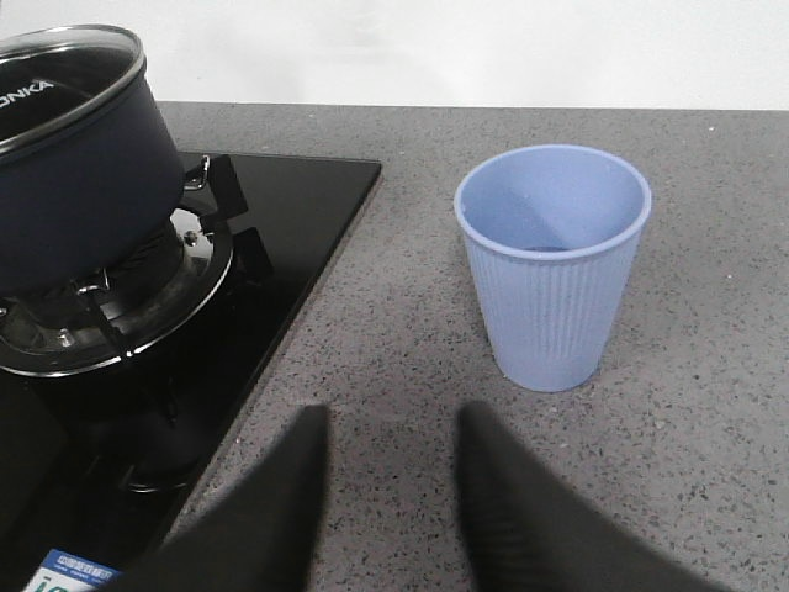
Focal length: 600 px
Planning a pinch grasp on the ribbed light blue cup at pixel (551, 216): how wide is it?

My estimate is 3.0 inches.

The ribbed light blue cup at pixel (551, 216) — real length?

Roughly 4.5 inches at its longest.

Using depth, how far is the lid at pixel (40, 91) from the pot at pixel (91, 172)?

Looks like 1.9 inches.

